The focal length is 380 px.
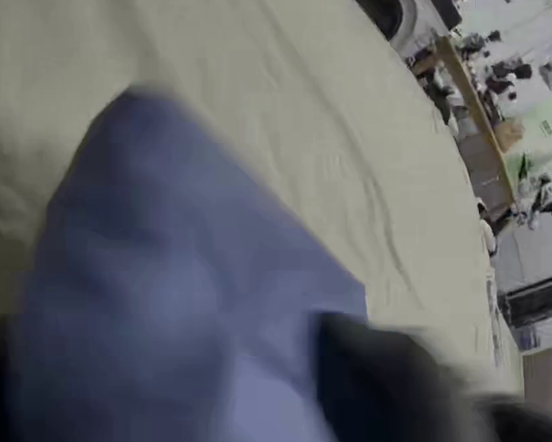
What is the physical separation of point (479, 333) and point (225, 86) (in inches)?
34.65

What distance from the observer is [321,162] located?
0.351 meters

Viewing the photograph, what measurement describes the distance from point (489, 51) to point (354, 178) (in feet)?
19.342

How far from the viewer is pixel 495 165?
211.2 cm

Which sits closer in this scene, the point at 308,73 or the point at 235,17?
the point at 235,17

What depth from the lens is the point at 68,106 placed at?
0.148 m

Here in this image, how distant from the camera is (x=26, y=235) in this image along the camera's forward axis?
122 millimetres

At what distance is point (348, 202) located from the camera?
0.374 metres

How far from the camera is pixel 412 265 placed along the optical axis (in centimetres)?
49.9

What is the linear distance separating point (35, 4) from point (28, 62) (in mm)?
38

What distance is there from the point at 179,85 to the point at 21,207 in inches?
5.17

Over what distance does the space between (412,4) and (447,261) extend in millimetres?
1155

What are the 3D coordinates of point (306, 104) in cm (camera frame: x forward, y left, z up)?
(36.3, -3.3, 11.3)

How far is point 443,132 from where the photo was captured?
1204 mm

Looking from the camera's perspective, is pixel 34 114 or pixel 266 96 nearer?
pixel 34 114

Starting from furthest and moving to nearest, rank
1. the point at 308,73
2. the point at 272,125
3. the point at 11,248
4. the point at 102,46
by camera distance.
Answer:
the point at 308,73
the point at 272,125
the point at 102,46
the point at 11,248

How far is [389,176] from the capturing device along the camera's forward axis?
52.3 cm

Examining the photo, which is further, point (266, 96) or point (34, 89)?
point (266, 96)

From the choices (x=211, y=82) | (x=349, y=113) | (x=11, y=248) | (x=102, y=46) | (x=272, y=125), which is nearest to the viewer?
(x=11, y=248)

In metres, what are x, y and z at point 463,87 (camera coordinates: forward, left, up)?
(1.664, -0.943, 0.583)

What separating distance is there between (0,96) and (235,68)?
191 mm

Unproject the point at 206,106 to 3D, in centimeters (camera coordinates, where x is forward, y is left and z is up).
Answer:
(23.3, 4.4, 7.3)

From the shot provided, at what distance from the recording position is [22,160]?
12.4 centimetres
